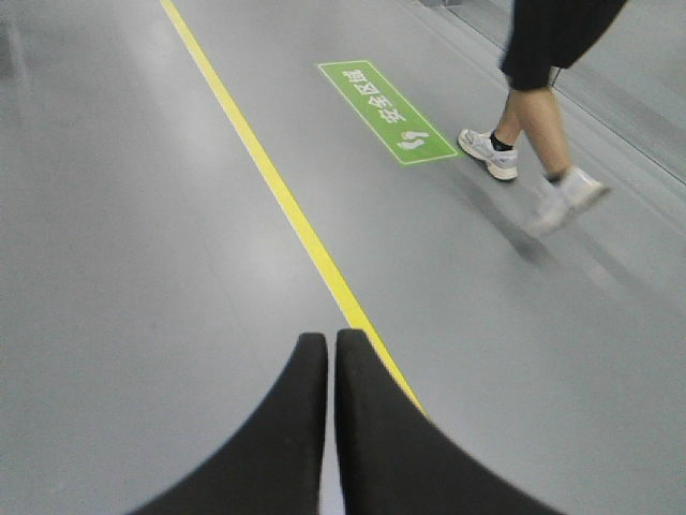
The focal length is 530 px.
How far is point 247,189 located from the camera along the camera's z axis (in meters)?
1.68

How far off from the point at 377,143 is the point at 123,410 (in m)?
1.30

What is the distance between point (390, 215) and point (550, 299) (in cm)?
53.7

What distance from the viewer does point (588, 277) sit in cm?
165.5

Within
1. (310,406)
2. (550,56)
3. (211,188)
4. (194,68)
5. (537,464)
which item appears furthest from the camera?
(194,68)

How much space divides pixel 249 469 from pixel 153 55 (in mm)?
2393

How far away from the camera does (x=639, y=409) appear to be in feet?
4.32

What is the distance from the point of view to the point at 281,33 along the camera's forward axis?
2.57 meters

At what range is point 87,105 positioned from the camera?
187.4 centimetres

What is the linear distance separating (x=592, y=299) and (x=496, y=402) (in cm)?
54.5

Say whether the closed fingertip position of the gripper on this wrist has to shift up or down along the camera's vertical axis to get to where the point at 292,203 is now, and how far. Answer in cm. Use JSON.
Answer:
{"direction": "up", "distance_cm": 13.1}

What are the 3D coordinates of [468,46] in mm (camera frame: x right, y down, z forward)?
(743, -1009, 2833)

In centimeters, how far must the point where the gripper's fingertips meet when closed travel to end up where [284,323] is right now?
122.3

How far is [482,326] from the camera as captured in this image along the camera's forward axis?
1425mm

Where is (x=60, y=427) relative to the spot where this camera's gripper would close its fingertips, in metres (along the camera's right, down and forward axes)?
(-0.537, 0.353, 0.938)

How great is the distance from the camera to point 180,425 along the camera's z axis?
109.7 cm

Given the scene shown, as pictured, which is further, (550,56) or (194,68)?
(194,68)

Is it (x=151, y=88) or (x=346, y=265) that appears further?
(x=151, y=88)

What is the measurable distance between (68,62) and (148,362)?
1.43 meters

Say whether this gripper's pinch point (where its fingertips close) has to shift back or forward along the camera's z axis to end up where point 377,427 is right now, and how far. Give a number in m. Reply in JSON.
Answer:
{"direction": "back", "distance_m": 0.043}

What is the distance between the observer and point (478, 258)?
1625mm

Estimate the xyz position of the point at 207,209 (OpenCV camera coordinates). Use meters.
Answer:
(-0.368, -0.076, 1.582)

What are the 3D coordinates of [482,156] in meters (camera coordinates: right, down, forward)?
(0.583, -0.302, 2.016)

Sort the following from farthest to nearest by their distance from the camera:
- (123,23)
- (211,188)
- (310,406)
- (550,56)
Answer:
(123,23)
(211,188)
(550,56)
(310,406)

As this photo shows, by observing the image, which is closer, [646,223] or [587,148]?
[646,223]

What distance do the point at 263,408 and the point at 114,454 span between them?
1110 mm

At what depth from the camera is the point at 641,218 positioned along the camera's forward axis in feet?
6.40
